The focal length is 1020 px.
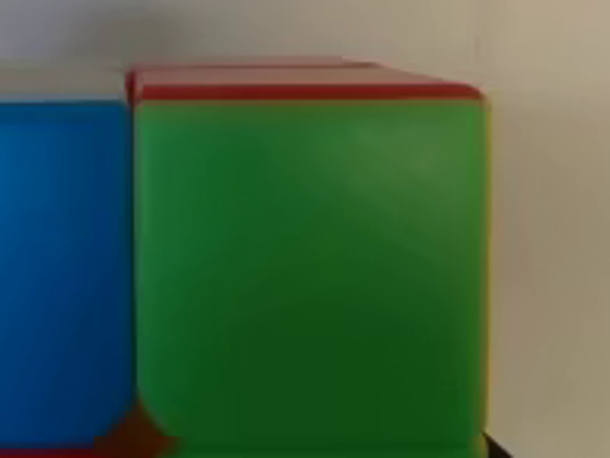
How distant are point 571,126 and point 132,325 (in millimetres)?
158

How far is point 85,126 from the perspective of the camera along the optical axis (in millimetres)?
71

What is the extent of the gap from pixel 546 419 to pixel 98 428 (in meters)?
0.137

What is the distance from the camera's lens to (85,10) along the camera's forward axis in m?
0.180

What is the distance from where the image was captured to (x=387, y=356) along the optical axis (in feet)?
0.254

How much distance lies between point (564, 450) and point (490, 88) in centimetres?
6.9

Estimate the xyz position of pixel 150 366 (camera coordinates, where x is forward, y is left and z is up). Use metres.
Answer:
(0.074, 0.011, -0.010)

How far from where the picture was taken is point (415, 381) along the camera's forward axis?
0.256ft

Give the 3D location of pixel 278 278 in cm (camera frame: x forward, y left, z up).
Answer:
(7.5, 0.2, -0.3)

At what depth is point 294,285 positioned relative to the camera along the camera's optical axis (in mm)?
75

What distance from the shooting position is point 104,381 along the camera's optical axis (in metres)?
0.074

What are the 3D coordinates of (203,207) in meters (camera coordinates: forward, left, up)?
(0.074, 0.007, 0.002)

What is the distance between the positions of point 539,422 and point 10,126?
0.146 metres

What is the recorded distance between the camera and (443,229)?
7.7 cm

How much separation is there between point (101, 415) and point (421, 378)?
0.023 metres

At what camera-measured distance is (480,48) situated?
8.30 inches

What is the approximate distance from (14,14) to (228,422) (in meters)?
0.120

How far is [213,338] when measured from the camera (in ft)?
0.245
